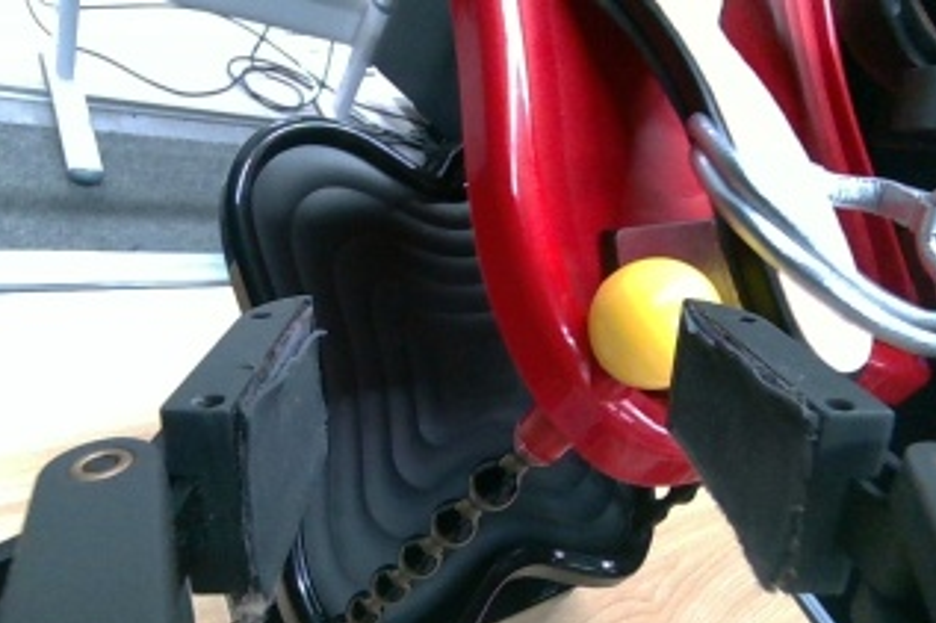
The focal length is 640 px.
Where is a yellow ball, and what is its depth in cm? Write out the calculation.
Location: (642, 293)
Endpoints: (612, 373), (678, 261)
Apparent size = √((678 − 612)² + (373 − 261)²) = 130 px
Real size ≈ 3.0 cm
Distance from the camera = focal length × real size ÷ apparent size = 640 × 3.0 ÷ 130 = 14.8 cm
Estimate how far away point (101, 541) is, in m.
0.06
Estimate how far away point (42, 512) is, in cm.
6.5
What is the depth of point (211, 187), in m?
1.59
